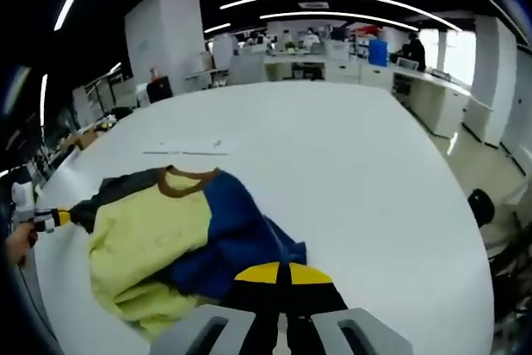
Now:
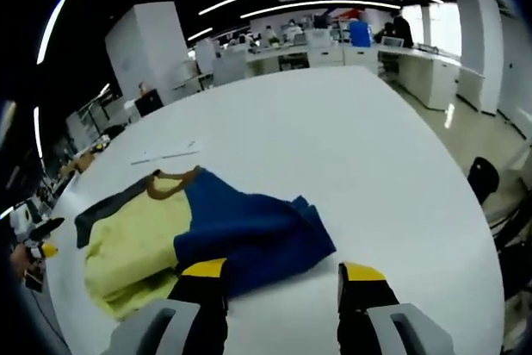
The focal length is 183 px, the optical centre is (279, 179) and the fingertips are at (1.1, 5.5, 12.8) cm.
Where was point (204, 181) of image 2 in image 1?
[224, 184]
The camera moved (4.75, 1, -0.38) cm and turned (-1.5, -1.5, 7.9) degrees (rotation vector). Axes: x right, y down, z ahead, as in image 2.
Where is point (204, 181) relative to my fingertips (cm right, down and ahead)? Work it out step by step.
In image 1: (224, 184)
Lens distortion: too large to triangulate
Depth by eye ~ 24.7 cm
Right of the camera ~ -10.8 cm
Down from the camera ~ 0.3 cm
Offset = (right, down, depth) - fingertips = (-10.8, 0.3, 24.7) - (1.1, 5.5, 12.8) = (-11.9, -5.2, 11.9) cm
Would the fingertips close on that exact spot? no
